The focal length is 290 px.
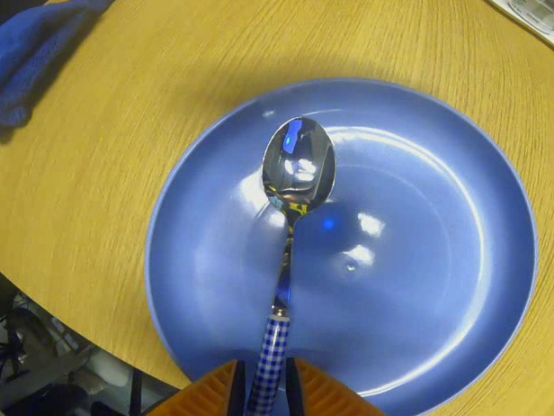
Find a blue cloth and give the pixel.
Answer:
(14, 66)

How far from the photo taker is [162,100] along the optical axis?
0.553 ft

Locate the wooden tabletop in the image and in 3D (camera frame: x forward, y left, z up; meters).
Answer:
[118, 174], at (0.166, 0.099, 0.027)

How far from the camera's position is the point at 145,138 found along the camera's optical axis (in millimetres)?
167

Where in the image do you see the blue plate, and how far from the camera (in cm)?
(460, 291), 13.4 cm

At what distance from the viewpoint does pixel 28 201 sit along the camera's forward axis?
175 millimetres

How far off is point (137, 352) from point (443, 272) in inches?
7.69

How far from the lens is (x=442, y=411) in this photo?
12.8 centimetres

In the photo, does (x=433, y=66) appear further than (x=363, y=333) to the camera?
Yes

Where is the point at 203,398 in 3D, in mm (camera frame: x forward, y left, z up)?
(89, 29, -83)

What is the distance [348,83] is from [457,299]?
0.141 meters

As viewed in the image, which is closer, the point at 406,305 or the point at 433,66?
the point at 406,305

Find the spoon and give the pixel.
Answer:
(287,245)

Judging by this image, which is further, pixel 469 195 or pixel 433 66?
pixel 433 66

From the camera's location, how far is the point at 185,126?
16.5cm

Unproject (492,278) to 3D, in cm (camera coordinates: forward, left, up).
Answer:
(12.9, -12.2, -4.0)

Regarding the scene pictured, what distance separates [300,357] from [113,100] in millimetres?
223

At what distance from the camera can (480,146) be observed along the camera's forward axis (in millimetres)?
125

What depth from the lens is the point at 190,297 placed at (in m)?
0.132

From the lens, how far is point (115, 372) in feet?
2.772

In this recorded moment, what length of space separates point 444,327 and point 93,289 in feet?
0.719
